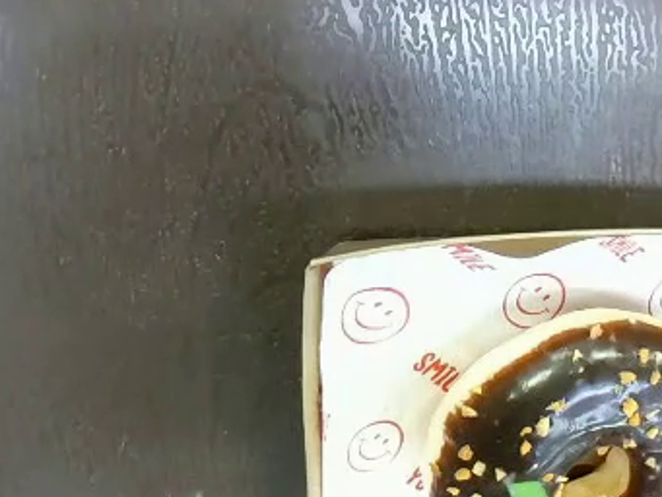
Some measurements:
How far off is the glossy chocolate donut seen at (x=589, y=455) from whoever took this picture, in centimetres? 17.8 centimetres
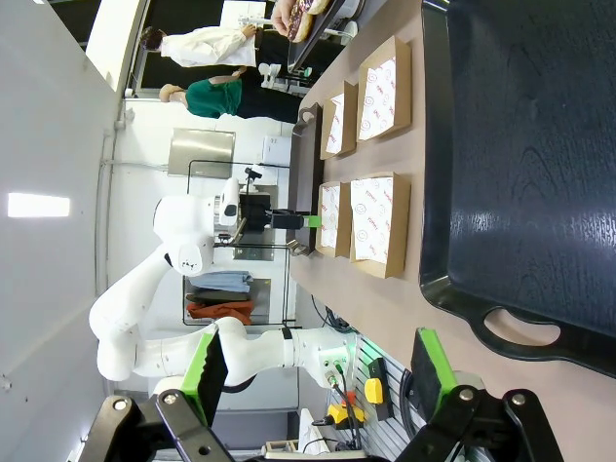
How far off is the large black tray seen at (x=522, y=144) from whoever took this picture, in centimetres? 26.0 centimetres
